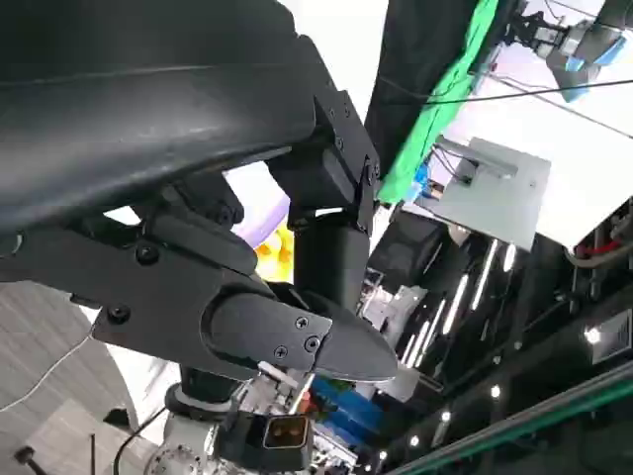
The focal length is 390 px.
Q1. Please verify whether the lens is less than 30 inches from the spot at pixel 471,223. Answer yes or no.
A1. no

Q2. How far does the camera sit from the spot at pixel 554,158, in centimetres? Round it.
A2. 201 centimetres from the camera.

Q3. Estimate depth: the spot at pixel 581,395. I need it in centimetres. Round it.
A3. Estimated at 271 centimetres.

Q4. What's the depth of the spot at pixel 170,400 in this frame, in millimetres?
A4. It's roughly 328 millimetres from the lens.

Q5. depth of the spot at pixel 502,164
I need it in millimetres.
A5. Around 1477 millimetres.

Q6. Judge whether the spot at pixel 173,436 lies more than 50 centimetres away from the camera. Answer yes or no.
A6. no

